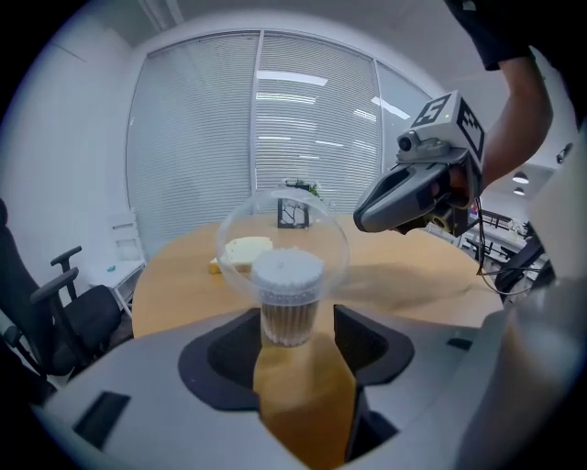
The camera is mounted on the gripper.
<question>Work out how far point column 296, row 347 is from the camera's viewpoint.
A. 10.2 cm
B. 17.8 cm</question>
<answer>A</answer>
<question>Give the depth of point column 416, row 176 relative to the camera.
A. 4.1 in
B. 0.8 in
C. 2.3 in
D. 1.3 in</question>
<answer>A</answer>
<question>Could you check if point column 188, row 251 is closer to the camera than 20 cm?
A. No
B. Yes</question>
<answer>A</answer>
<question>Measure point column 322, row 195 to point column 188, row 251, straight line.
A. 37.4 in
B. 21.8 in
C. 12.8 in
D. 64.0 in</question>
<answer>A</answer>
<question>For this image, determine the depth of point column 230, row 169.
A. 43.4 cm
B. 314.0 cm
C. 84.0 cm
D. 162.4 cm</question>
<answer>C</answer>
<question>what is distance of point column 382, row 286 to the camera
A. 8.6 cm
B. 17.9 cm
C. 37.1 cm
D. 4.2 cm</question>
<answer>B</answer>
